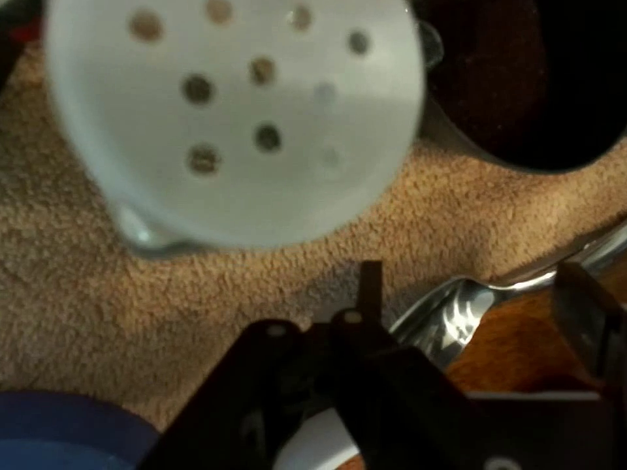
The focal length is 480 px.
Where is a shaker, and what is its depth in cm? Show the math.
Location: (239, 196)
Endpoints: (59, 125), (418, 125)
Size in the image = 418 − 59 = 359 px
Actual size ≈ 3.9 cm
Depth = focal length × actual size ÷ size in the image = 480 × 3.9 ÷ 359 = 5.2 cm
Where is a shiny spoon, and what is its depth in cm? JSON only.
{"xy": [461, 310], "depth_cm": 18.7}
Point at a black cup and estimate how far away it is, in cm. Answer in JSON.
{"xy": [586, 98], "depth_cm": 17.8}
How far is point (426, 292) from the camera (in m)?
0.183
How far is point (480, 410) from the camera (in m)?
0.089
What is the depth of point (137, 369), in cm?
14.4
